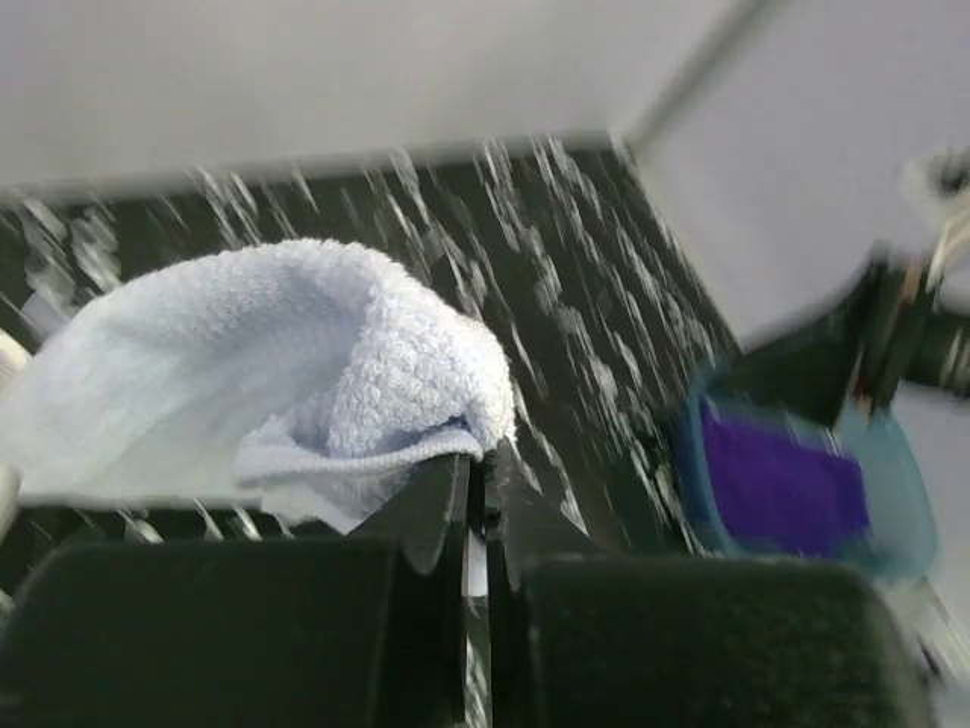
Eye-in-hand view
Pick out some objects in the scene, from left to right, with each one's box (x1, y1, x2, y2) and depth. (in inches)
- light blue basket: [673, 373, 938, 582], 28.8 in
- purple cloth: [702, 406, 870, 557], 28.8 in

